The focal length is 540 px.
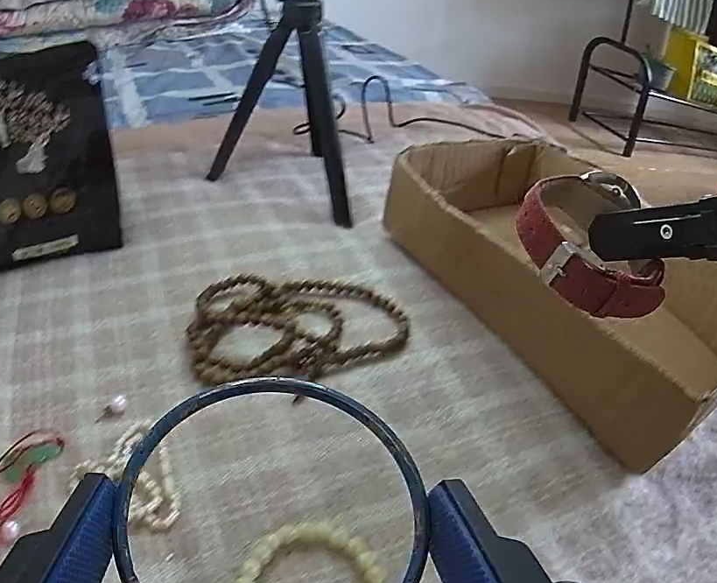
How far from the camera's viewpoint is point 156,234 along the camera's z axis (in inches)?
14.82

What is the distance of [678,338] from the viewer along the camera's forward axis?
34.5 centimetres

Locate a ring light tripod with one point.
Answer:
[311,82]

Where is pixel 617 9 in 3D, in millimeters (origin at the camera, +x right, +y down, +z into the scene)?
(1211, -1274, 1988)

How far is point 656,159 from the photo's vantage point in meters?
1.816

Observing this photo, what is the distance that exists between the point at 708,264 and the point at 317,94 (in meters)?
0.321

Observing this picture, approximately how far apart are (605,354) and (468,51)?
193.9cm

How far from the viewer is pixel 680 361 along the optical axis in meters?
0.325

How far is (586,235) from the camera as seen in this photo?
0.666 ft

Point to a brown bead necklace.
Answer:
[292,328]

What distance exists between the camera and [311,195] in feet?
1.469

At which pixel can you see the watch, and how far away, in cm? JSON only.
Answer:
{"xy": [583, 256], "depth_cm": 17.1}

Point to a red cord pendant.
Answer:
[13, 483]

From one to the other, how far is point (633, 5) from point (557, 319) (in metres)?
1.973

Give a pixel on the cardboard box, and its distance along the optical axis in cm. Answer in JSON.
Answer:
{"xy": [598, 354], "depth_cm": 25.2}

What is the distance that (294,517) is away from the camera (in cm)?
21.3

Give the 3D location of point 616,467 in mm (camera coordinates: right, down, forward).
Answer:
(143, 89, 256)

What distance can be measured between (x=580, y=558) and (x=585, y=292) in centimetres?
12.7

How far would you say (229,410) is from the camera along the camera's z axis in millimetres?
255

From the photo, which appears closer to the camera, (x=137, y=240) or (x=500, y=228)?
(x=137, y=240)

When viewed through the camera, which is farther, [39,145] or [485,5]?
[485,5]

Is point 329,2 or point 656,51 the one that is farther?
point 656,51
